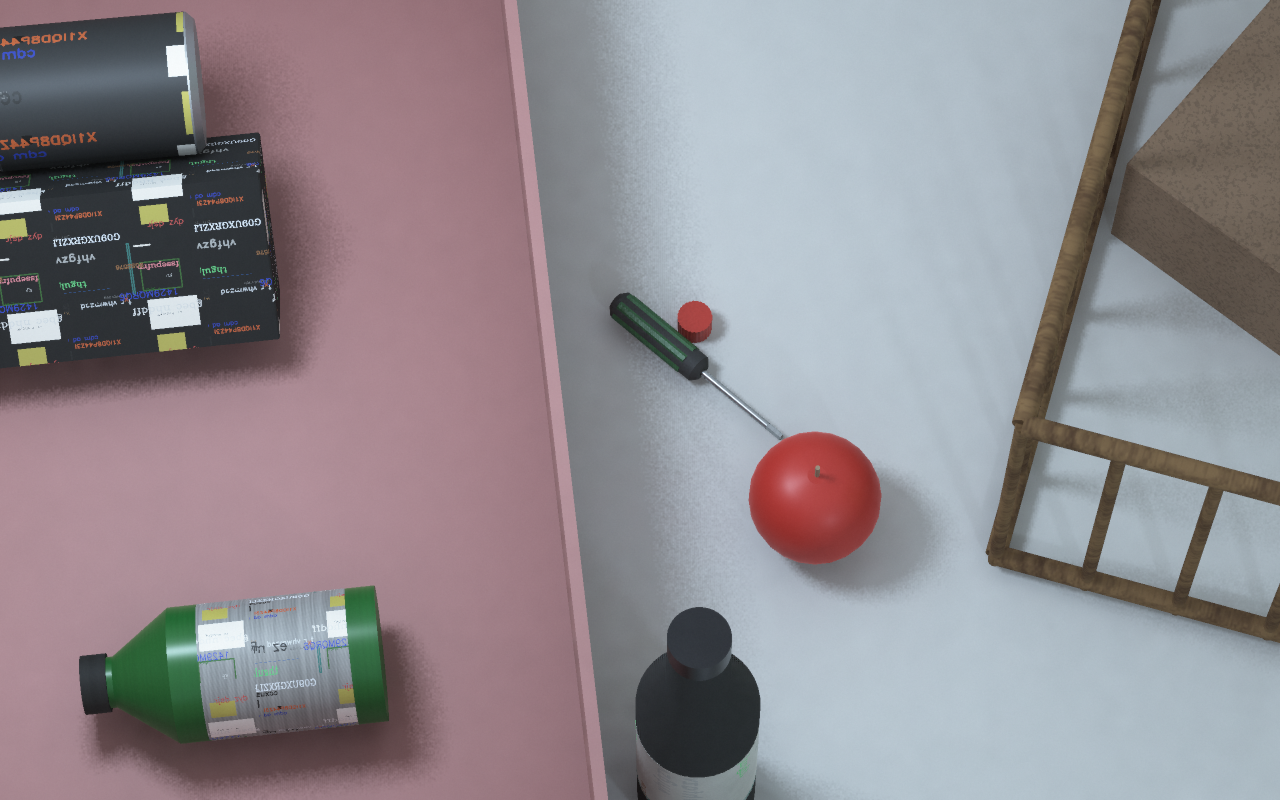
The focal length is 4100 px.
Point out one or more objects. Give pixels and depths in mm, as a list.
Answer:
- cap (694,321): 2178 mm

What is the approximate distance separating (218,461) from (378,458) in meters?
0.084

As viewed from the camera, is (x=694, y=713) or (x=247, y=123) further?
(x=247, y=123)

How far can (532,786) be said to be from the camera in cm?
209.0

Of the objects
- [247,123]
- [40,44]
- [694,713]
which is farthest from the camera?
[247,123]

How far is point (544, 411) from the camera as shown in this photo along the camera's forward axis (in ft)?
7.120

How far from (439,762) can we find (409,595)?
0.092m

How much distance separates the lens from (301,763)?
2095 mm

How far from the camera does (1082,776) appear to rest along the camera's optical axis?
209.3cm

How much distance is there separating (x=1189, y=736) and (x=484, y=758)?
361mm

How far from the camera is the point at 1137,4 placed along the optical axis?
205.4cm

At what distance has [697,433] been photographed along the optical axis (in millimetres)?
2168

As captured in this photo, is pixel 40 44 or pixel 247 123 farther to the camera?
pixel 247 123

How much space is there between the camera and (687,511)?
84.68 inches

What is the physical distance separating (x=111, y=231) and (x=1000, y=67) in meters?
0.500

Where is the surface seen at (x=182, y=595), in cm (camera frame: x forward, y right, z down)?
(213.1, -23.8, 10.2)

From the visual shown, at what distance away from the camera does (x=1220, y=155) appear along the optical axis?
2.134m

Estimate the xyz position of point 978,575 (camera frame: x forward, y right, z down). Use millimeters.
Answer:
(2136, 176, 91)
